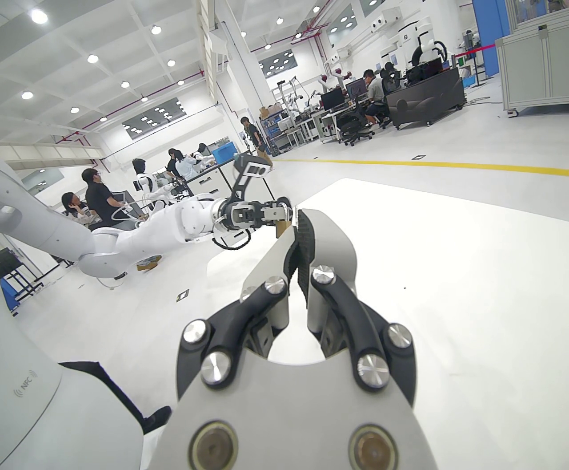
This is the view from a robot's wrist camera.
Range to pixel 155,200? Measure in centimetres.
Around 314.5 cm.
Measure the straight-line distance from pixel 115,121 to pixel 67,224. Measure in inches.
They're about 318.5 in apart.
